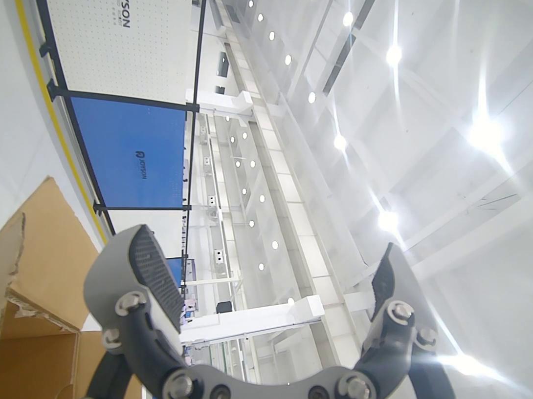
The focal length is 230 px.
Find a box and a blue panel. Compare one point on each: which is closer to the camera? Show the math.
Box: pixel (23, 365), depth ≈ 36.2 cm
Blue panel: pixel (131, 164), depth ≈ 239.0 cm
Compare the depths: 36.2 < 239.0
Closer: box
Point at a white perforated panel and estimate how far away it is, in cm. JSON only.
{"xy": [121, 37], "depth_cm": 158.1}
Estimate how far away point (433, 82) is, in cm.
344.5
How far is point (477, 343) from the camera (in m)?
3.140
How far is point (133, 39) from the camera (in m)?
1.608
